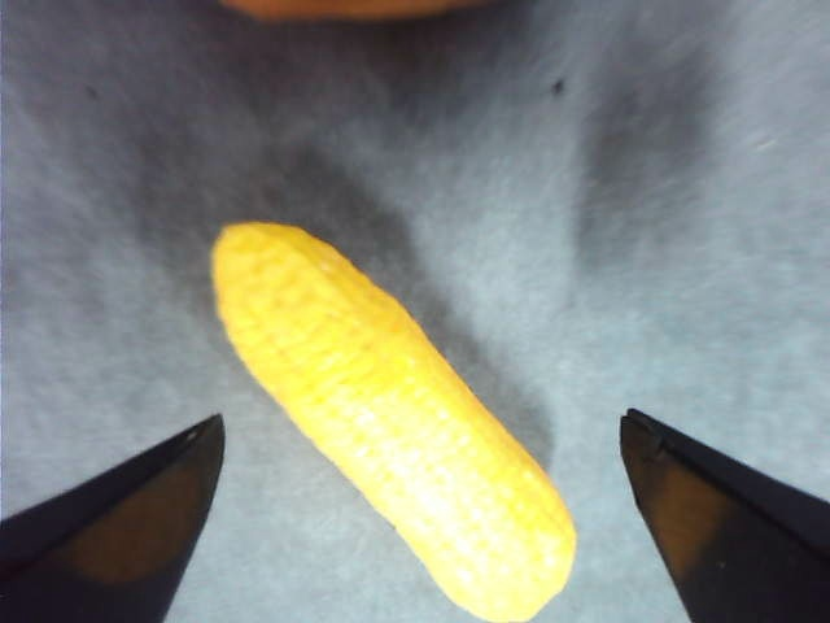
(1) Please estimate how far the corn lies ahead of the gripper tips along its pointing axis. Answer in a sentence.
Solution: The approach depth from the fingertips to the corn is about 0.8 centimeters.
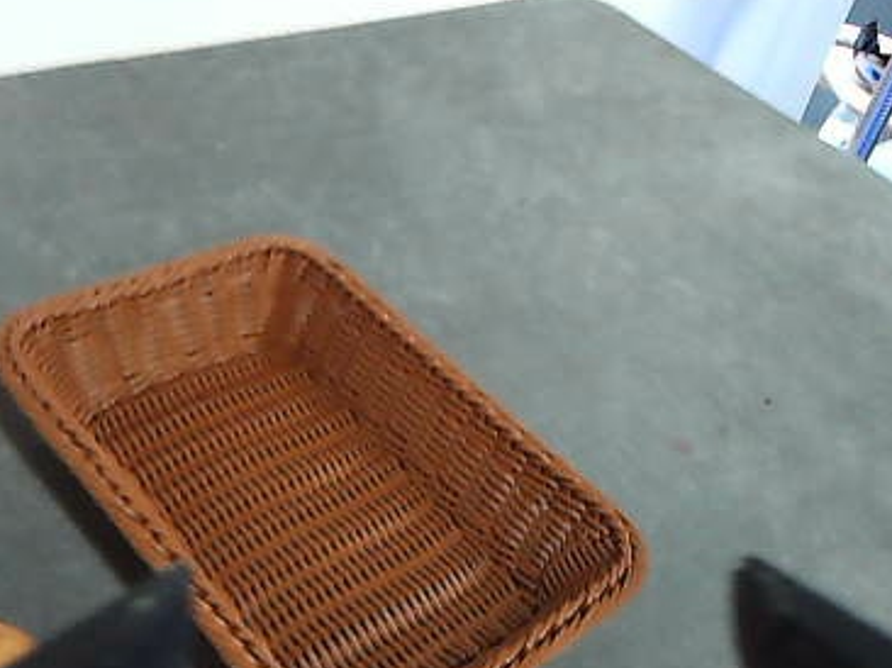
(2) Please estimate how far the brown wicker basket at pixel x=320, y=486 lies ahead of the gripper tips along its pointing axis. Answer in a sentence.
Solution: The approach depth from the fingertips to the brown wicker basket is about 40.1 centimeters.
